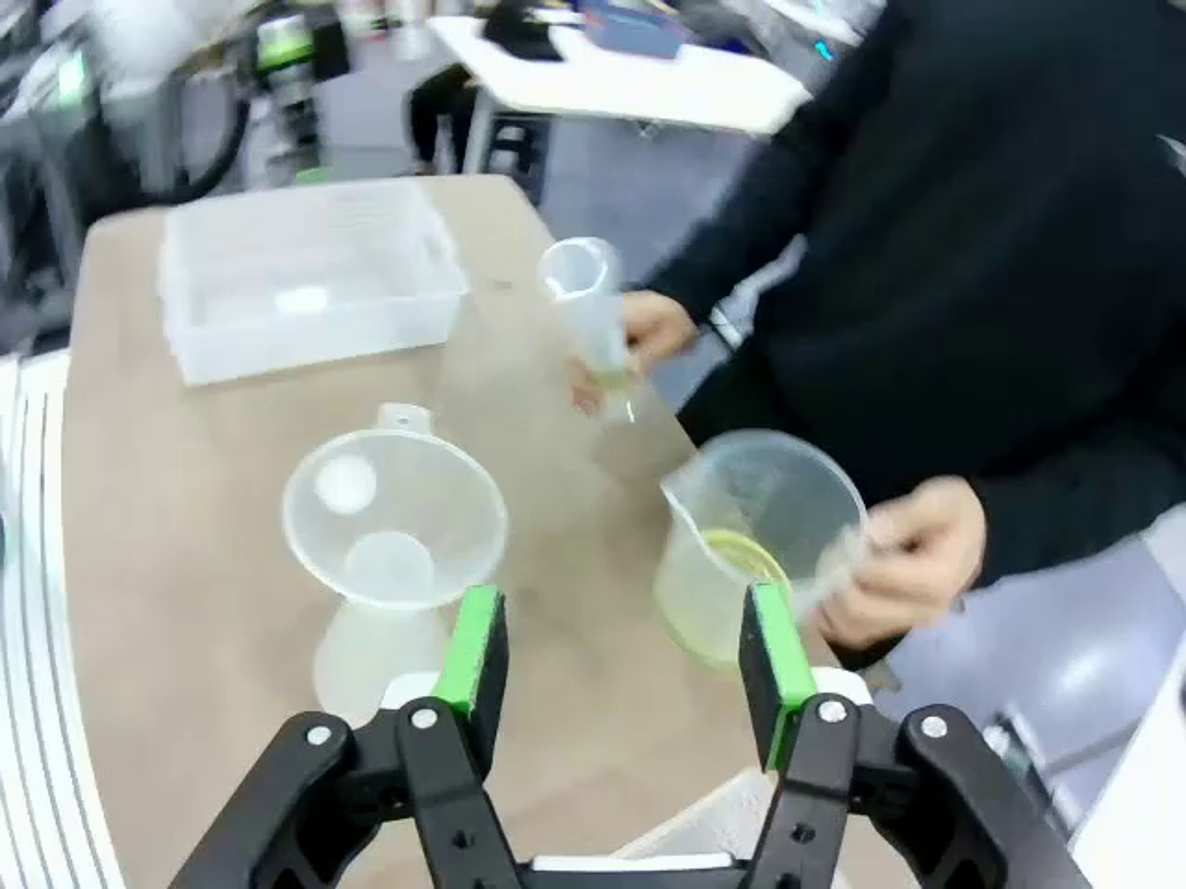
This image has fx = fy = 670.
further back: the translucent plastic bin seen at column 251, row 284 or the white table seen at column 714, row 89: white table
